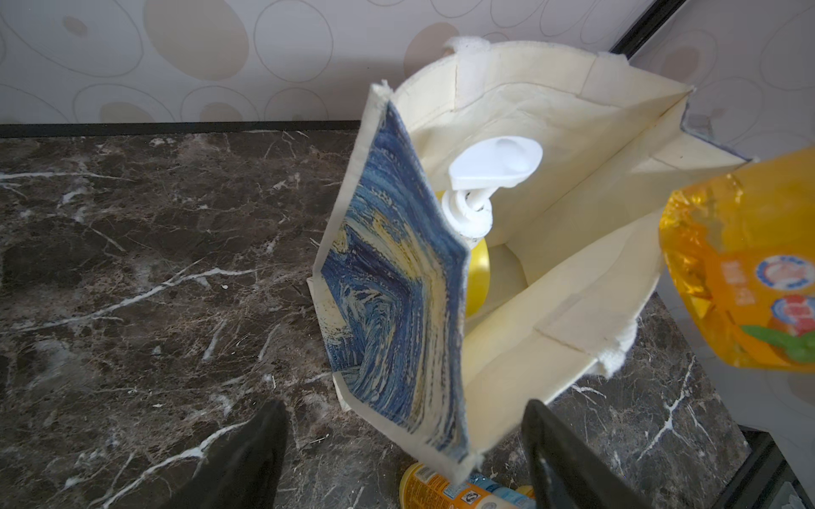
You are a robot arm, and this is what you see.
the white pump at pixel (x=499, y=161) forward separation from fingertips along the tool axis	7.1 cm
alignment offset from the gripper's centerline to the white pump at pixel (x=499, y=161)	right 4.3 cm, then up 6.5 cm
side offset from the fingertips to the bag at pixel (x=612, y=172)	right 21.6 cm
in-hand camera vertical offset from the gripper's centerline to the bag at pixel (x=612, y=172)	up 2.6 cm
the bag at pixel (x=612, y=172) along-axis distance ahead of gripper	23.6 cm
